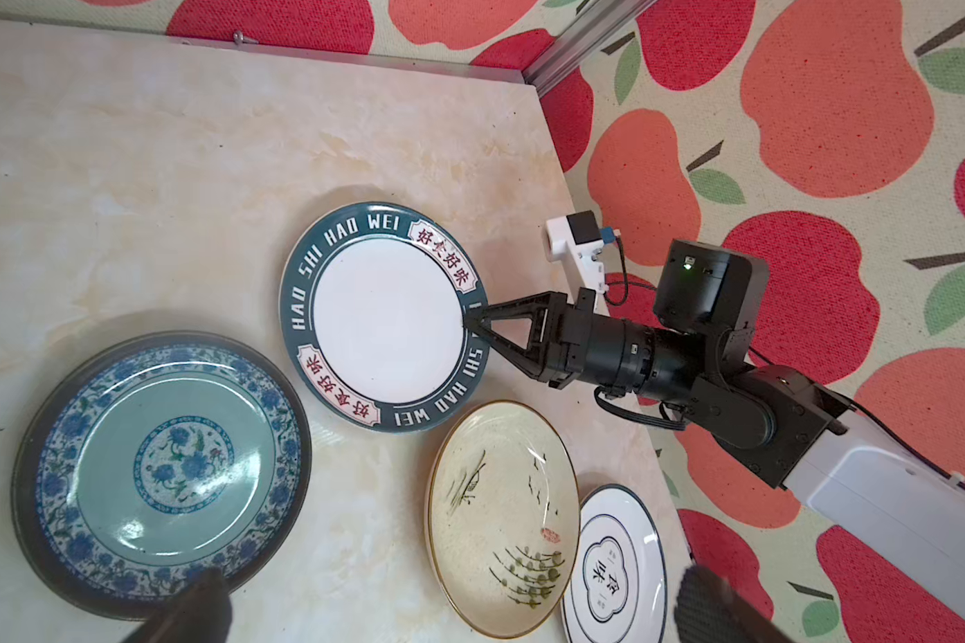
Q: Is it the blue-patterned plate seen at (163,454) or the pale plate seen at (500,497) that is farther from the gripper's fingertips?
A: the pale plate
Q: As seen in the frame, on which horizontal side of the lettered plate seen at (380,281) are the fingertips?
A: right
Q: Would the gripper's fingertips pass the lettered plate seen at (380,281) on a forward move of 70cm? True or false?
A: true
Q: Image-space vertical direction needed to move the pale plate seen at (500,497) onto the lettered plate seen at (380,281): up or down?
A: up
